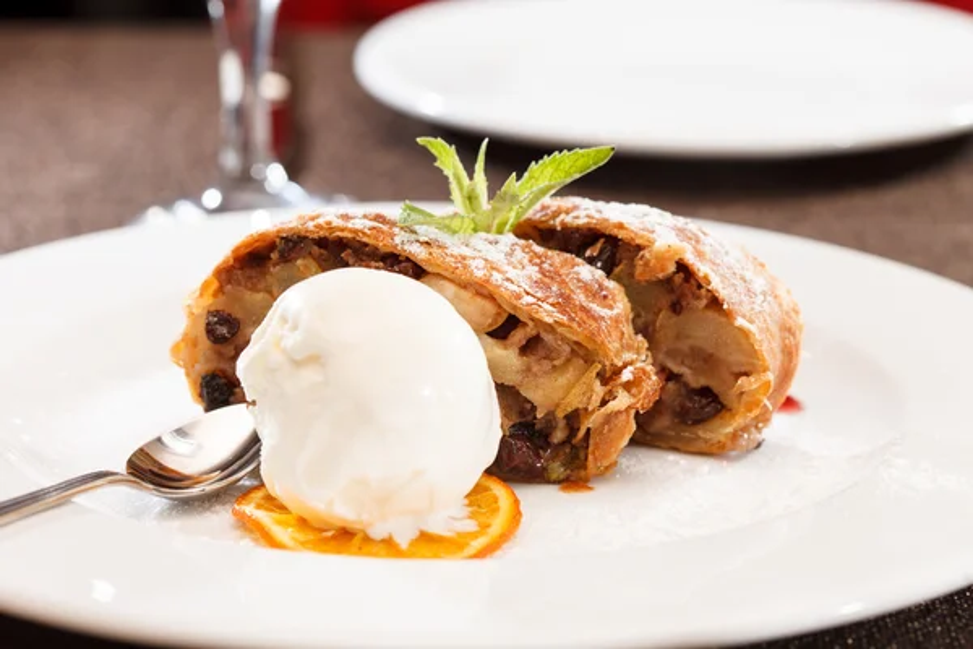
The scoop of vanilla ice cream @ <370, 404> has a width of 0.056 metres.
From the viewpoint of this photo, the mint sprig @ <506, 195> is 0.450 metres away.
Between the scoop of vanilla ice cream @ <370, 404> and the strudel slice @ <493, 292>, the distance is 0.042 metres.
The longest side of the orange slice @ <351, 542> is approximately 0.053 metres.
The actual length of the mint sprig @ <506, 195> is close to 0.048 metres.
